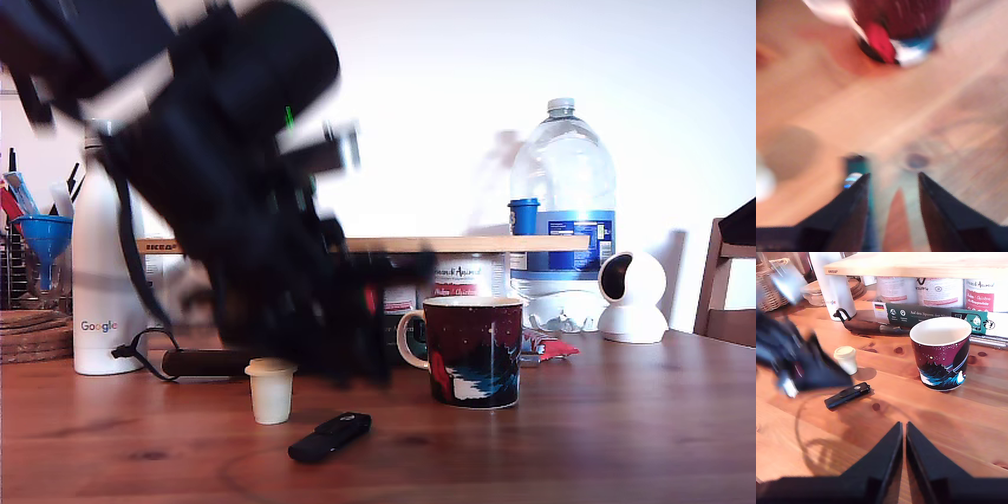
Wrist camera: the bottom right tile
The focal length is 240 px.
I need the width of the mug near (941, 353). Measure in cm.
Around 7.5 centimeters

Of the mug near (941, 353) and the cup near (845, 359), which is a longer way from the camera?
The cup

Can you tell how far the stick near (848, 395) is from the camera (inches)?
Around 14.3 inches

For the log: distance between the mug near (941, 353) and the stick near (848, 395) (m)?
Around 0.155 meters

